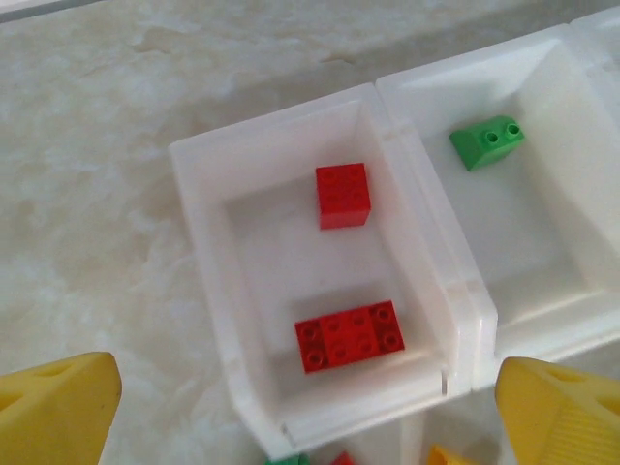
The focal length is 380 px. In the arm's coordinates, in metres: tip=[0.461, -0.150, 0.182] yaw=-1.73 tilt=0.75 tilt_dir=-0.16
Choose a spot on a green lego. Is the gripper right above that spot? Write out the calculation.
Green lego: at (480, 144)
Where the gripper would land: (304, 360)
Offset right in the image ≈ 0.117 m
Offset up in the image ≈ 0.139 m
Image right, in the arm's axes = (cos(yaw), sin(yaw)) = (cos(-1.73), sin(-1.73)) = (-0.159, -0.987)
Image up, in the arm's axes = (-sin(yaw), cos(yaw)) = (0.987, -0.159)
Move = offset right * image right + offset up * image up = 0.117 * (-0.159, -0.987) + 0.139 * (0.987, -0.159) = (0.119, -0.138) m
New position = tip + move = (0.461, -0.150) + (0.119, -0.138) = (0.580, -0.288) m
Distance to move = sqrt(0.119^2 + (-0.138)^2) = 0.182 m
Lined up (within 0.02 m)? 0.182 >= 0.02, so no
